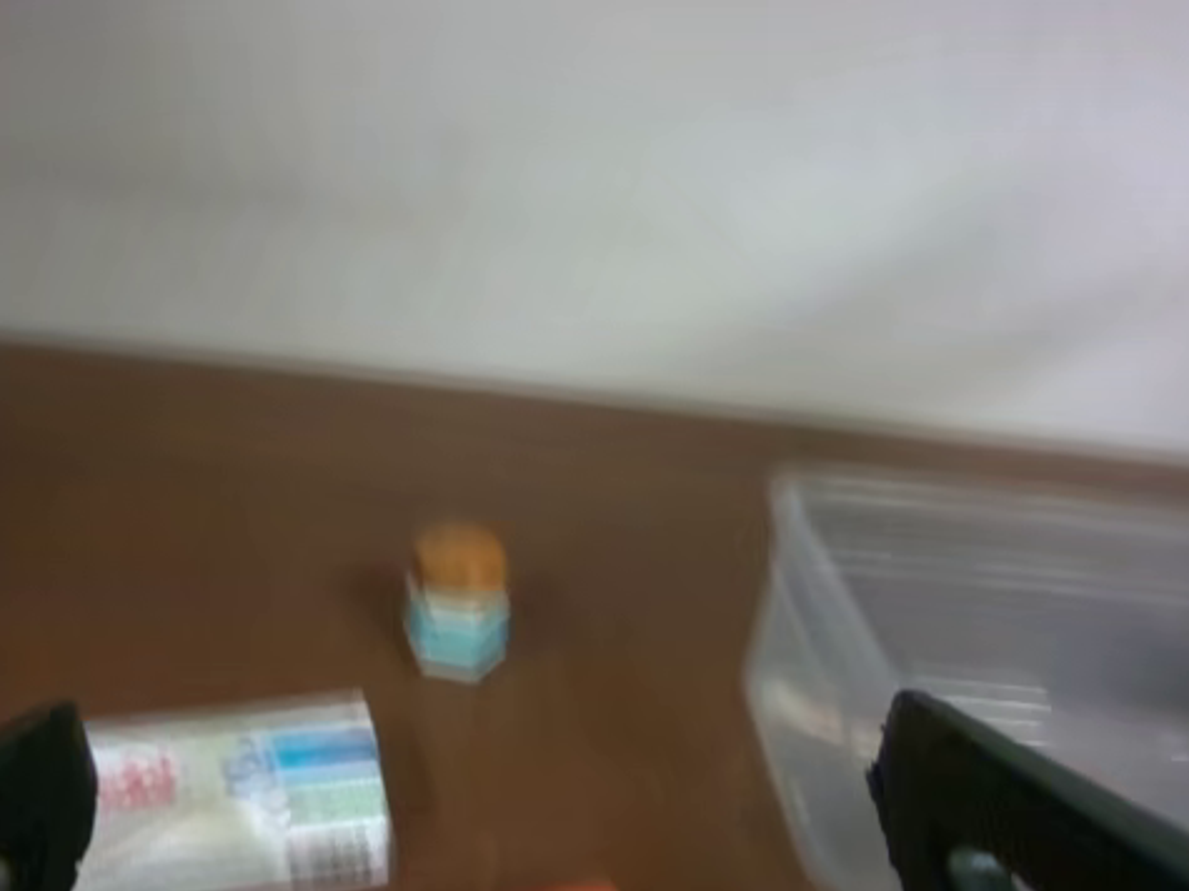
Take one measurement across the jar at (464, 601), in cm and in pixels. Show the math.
Real size: about 4.5 cm
Edges: (406, 601), (509, 601)
Size in pixels = 509 - 406 = 103 px
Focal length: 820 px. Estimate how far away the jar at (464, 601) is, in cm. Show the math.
Depth = focal length * real size / size in pixels = 820 * 4.5 / 103 = 35.8 cm
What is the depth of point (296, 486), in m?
0.49
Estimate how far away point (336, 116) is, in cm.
55.6
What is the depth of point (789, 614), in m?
0.30
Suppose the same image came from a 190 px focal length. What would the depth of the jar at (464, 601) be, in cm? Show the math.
Depth = focal length * real size / size in pixels = 190 * 4.5 / 103 = 8.3 cm
